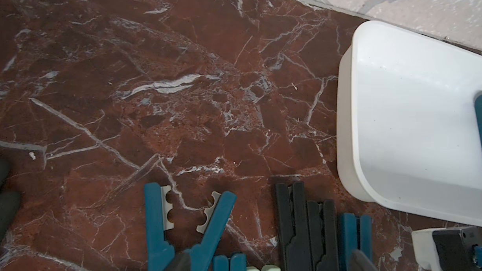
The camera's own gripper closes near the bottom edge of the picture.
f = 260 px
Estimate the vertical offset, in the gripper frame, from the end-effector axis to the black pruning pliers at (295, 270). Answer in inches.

down by 7.3

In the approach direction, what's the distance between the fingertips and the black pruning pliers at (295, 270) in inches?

4.9

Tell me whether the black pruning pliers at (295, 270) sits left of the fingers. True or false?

false

